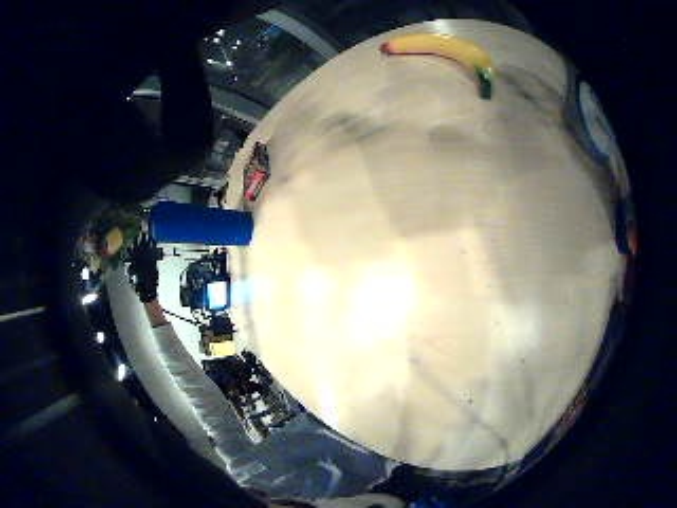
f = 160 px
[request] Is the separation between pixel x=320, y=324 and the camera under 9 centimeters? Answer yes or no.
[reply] no
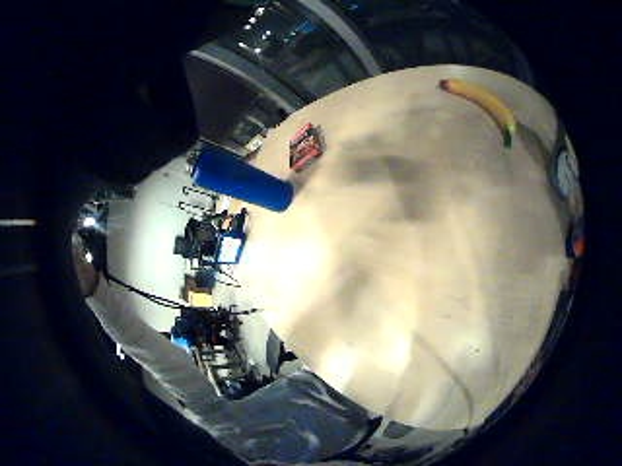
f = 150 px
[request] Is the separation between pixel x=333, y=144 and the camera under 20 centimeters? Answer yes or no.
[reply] no
